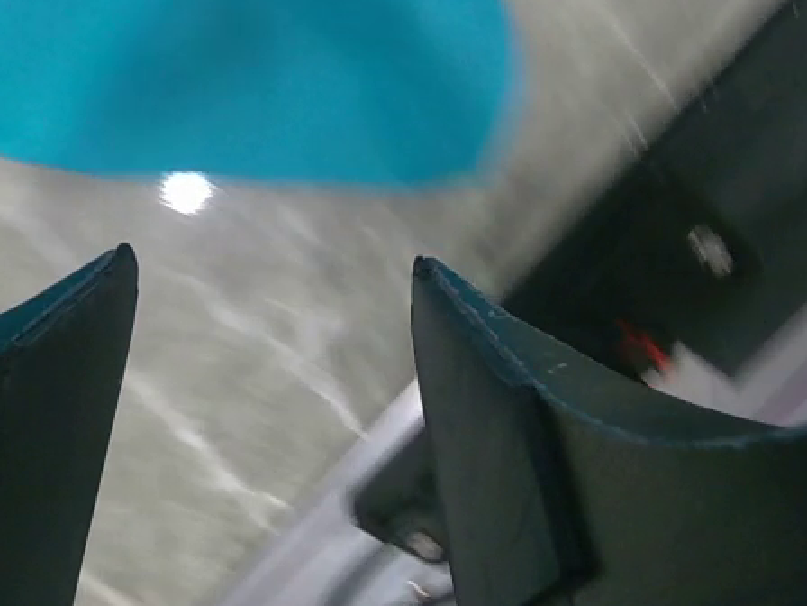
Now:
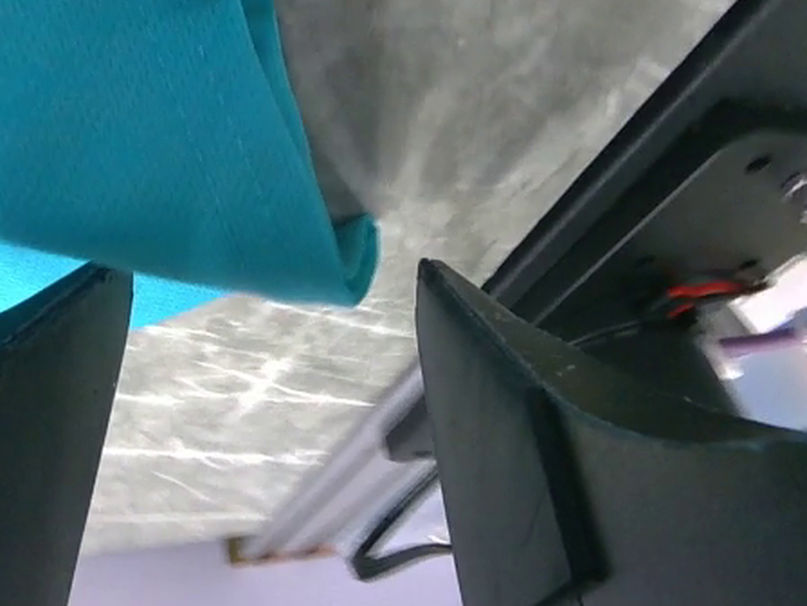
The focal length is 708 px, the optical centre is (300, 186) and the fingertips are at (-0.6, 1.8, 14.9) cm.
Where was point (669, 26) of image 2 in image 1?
[647, 99]
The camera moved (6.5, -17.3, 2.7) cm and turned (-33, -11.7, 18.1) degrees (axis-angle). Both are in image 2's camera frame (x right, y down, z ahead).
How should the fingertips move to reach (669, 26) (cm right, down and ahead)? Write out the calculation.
Same point in image 1: (647, 99)
Lens distortion: small
With the camera's turn undone = (647, 99) rotated by (33, 11.7, -18.1) degrees = (885, -694)
Shift in y = -694 - 26 = -720 px
Pixels from centre = -694 - 186 = -880 px
Depth = (focal length × move down - pixels from centre × move ahead) / shift = (708 × (-17.3) - (-880) × 2.7) / (-720) = (-12248.4 - (-2376)) / (-720) = -9872.4 / (-720) = 13.7 cm
Right of the camera = (x - centre x) × depth / focal length = (669 - 300) × 13.7 / 708 = 7.1 cm
Down from the camera = (y - centre y) × depth / focal length = (26 - 186) × 13.7 / 708 = -3.1 cm
Offset = (right, down, depth) - fingertips = (7.1, -3.1, 13.7) - (-0.6, 1.8, 14.9) = (7.7, -4.9, -1.2) cm
Between the fingers? no
